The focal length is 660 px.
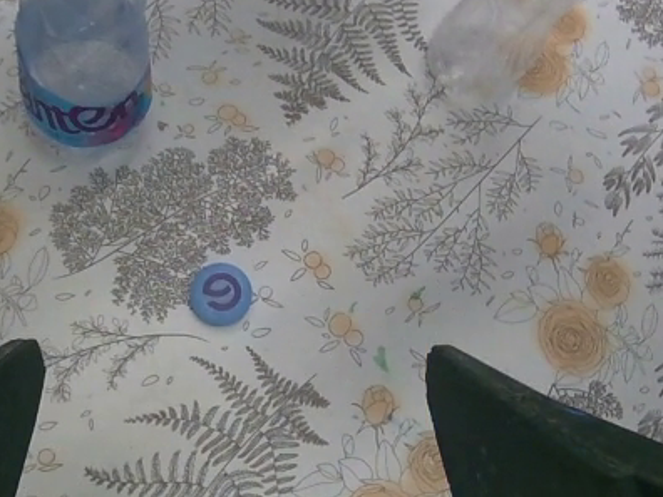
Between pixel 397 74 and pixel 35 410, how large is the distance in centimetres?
31.5

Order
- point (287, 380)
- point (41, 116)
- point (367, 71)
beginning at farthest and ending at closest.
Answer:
point (367, 71)
point (287, 380)
point (41, 116)

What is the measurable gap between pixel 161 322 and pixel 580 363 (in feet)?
0.73

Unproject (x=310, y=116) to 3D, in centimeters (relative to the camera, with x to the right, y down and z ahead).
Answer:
(-1.3, -7.4, 37.7)

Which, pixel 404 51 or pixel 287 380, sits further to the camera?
pixel 404 51

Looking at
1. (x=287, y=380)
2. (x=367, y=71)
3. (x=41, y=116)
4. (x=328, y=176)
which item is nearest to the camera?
(x=41, y=116)

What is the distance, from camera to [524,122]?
1.351 feet

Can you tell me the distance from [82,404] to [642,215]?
330 millimetres

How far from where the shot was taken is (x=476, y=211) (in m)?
0.38

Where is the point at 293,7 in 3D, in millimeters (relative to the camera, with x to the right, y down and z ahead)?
(-23, -144, 399)

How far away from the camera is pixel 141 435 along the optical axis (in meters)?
0.29

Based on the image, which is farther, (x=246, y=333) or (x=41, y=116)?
(x=246, y=333)

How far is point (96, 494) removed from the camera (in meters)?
0.28

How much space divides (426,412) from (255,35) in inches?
9.09

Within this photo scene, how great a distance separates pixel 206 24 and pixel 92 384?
0.21 m

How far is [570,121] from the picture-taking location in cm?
42.0

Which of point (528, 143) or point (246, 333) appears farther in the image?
point (528, 143)

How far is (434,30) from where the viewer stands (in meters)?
0.42

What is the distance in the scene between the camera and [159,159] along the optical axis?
0.34 metres

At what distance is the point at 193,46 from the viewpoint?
1.224ft

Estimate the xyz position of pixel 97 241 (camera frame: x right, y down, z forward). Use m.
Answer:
(-0.118, -0.004, 0.321)

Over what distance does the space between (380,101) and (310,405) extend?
18.1cm

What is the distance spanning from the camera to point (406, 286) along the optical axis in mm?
356
